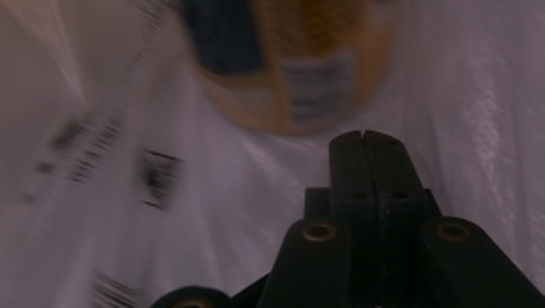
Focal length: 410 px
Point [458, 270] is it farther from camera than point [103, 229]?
No
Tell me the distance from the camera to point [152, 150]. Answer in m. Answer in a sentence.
That's 0.151m.
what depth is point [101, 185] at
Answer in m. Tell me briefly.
Looks like 0.148m.
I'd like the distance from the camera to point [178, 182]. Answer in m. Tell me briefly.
Roughly 0.142m.
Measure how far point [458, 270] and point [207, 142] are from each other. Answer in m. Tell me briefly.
Looks like 0.102m.
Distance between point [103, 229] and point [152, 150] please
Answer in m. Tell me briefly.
0.031m or so.
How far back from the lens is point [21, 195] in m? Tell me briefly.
Roughly 0.145m.
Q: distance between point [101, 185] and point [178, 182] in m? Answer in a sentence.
It comes to 0.028m.
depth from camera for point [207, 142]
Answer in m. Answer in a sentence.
That's 0.145m.
